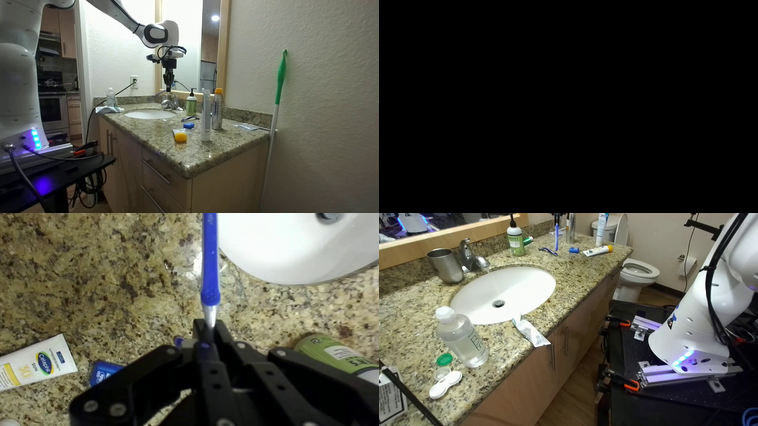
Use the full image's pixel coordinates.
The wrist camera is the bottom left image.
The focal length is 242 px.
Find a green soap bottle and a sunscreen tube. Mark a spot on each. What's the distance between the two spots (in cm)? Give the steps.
Green soap bottle: at (329, 353), depth ≈ 30.8 cm
Sunscreen tube: at (19, 368), depth ≈ 33.0 cm
Difference in the image plane ≈ 40.9 cm
Depth difference = 33.0 − 30.8 = 2.2 cm
Distance = √(difference in the image plane² + depth difference²) = √(40.9² + 2.2²) = 41.0 cm
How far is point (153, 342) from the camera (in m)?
0.35
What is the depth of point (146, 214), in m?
0.30
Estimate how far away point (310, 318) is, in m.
0.35
